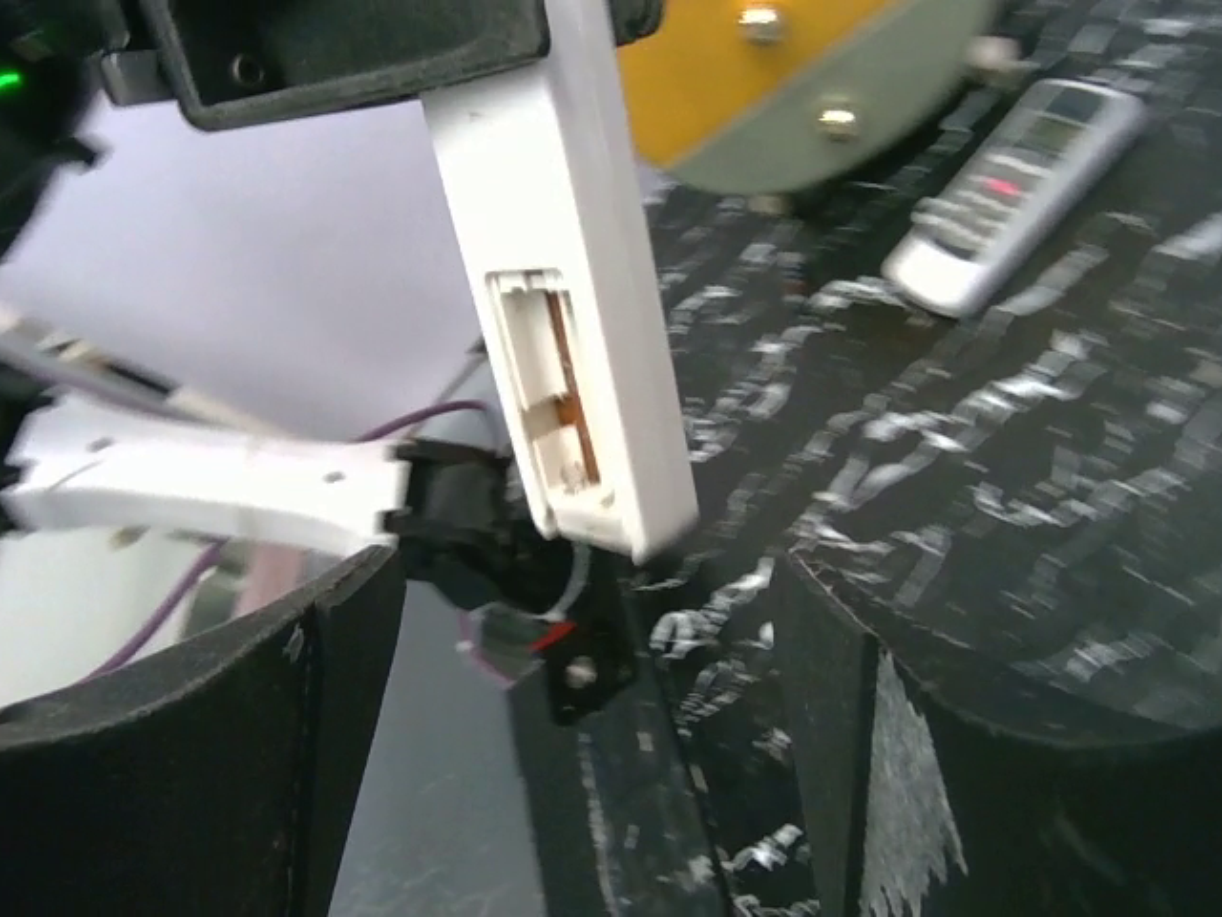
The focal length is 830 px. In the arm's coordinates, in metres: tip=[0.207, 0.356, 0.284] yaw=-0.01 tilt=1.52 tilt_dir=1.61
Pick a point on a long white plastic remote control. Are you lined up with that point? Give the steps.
Long white plastic remote control: at (579, 287)
Going straight down, the gripper lands at: (1089, 813)
Gap right in the image ≈ 0.020 m, after correcting for the viewing angle (in raw pixels, the point is left of the landing spot)
Gap up in the image ≈ 0.041 m
Image right, in the arm's axes = (cos(yaw), sin(yaw)) = (cos(-0.01), sin(-0.01)) = (1.000, -0.010)
Image up, in the arm's axes = (-sin(yaw), cos(yaw)) = (0.010, 1.000)
Move = gap right × image right + gap up × image up = 0.020 × (1.000, -0.010) + 0.041 × (0.010, 1.000) = (0.020, 0.041) m
New position = tip + move = (0.207, 0.356) + (0.020, 0.041) = (0.227, 0.397) m
Distance to move = √(0.020² + 0.041²) = 0.046 m
Lined up (within 0.02 m)? 0.046 ≥ 0.02, so no
